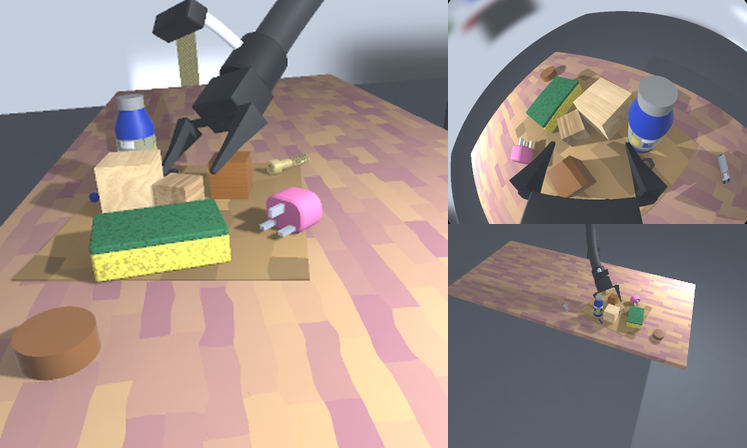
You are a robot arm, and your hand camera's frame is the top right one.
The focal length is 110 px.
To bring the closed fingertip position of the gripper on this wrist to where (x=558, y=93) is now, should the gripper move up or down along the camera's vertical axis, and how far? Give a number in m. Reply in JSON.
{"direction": "up", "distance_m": 0.080}

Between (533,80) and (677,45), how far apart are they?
2008mm

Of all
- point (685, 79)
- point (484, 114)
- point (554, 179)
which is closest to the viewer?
point (554, 179)

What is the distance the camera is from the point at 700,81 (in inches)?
34.58

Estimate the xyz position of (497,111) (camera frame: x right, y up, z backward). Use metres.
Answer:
(-0.374, 0.001, -0.315)

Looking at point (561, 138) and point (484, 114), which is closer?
point (561, 138)

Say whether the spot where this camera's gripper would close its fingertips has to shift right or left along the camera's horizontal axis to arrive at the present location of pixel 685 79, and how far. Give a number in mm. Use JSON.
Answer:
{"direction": "right", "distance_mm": 949}

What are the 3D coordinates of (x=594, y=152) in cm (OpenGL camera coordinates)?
(-0.4, -6.2, -16.9)

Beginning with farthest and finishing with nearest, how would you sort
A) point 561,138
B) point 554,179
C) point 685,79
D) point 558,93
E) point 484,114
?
point 484,114 → point 685,79 → point 558,93 → point 561,138 → point 554,179

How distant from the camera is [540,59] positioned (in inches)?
79.38

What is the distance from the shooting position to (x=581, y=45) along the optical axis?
1827 millimetres

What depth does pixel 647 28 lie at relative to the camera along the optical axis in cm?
181.0

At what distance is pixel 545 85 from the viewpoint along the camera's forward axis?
29.6cm

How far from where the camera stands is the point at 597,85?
16.2 centimetres

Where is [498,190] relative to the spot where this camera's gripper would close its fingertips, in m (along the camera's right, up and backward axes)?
(-0.229, -0.147, -0.008)

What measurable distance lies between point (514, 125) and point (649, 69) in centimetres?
128.2

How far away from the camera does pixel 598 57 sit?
145.9cm

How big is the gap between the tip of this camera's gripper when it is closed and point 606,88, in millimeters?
79

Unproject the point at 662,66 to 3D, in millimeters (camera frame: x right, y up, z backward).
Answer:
(750, 521, -1107)

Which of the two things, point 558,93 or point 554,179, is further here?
point 558,93

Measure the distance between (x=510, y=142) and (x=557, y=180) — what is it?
0.198 metres

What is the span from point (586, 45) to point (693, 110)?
205.0cm

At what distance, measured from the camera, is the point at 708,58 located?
103.4cm

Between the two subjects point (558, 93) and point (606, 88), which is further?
point (558, 93)

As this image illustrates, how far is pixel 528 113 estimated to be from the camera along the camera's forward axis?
20.7 cm

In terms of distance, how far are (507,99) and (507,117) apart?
0.332 ft

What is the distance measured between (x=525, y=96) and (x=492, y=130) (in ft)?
0.571
